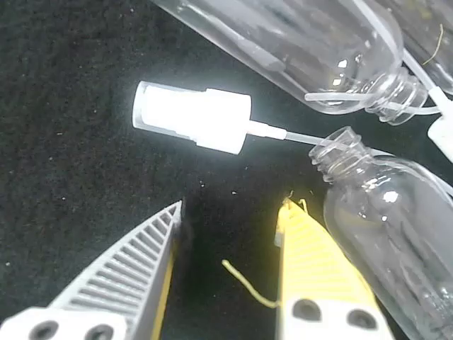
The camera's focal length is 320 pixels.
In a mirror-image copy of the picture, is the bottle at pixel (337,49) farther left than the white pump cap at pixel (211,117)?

yes

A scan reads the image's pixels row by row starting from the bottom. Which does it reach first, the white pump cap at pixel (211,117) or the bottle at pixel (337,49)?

the white pump cap

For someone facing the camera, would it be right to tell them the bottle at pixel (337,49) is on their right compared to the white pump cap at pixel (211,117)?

no

